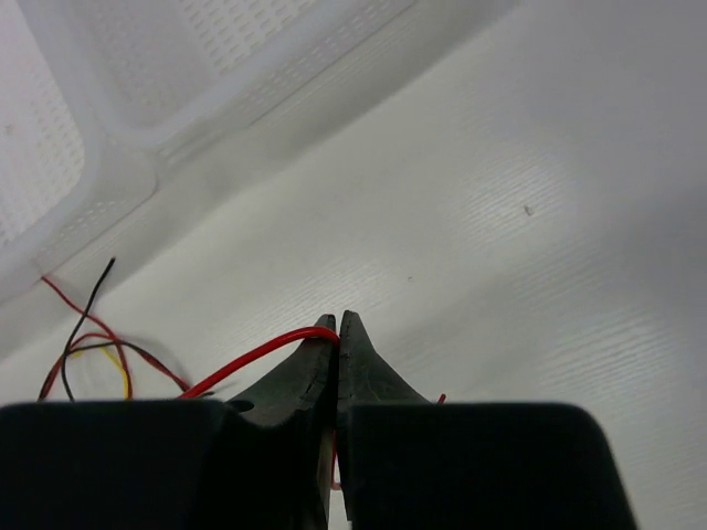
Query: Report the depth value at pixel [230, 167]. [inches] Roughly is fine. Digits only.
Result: 14
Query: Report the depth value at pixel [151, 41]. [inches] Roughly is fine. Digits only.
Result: 14
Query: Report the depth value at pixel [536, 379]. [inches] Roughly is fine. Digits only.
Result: 11
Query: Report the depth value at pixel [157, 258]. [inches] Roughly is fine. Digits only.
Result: 15
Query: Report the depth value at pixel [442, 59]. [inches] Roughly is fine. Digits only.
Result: 12
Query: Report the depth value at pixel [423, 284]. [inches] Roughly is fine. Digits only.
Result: 12
